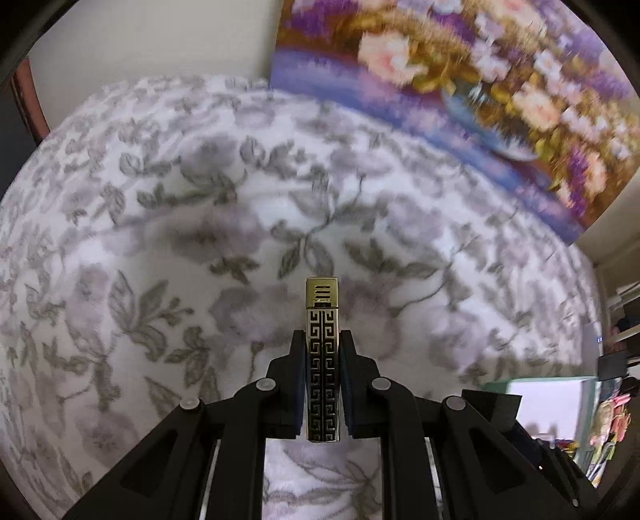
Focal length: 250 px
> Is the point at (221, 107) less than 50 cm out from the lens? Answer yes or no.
Yes
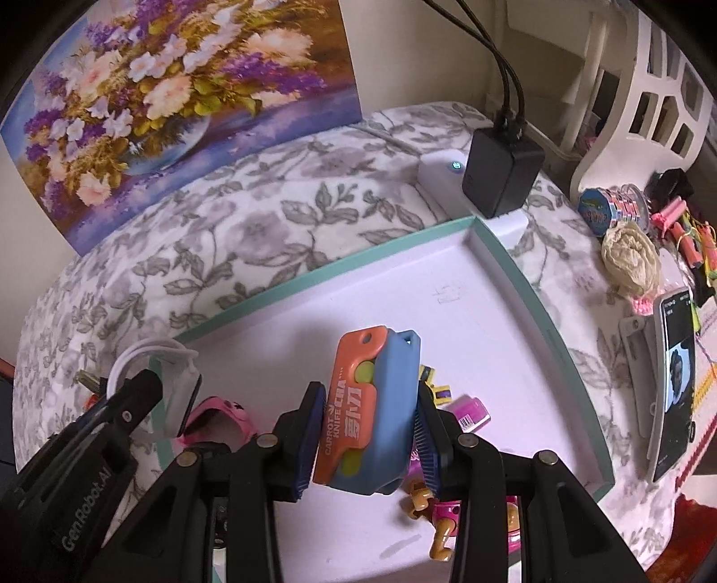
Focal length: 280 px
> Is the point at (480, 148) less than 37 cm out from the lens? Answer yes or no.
Yes
